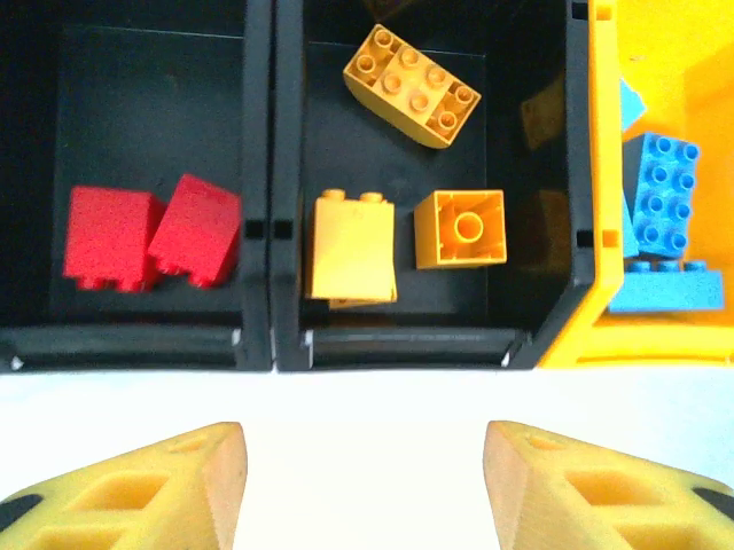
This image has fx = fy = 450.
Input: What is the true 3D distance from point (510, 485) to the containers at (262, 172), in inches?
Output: 4.8 in.
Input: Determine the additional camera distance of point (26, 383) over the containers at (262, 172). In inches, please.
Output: 2.3 in.
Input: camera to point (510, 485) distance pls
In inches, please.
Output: 3.1 in.
